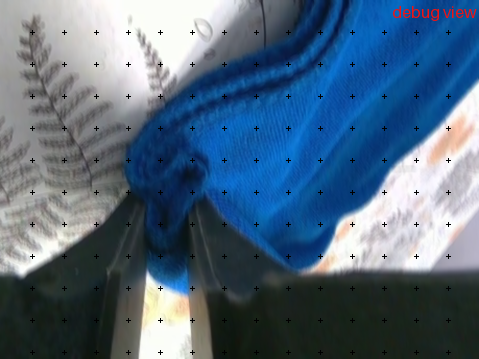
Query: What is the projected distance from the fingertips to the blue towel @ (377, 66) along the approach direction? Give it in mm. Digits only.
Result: 51
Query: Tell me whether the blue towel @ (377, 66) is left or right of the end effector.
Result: right
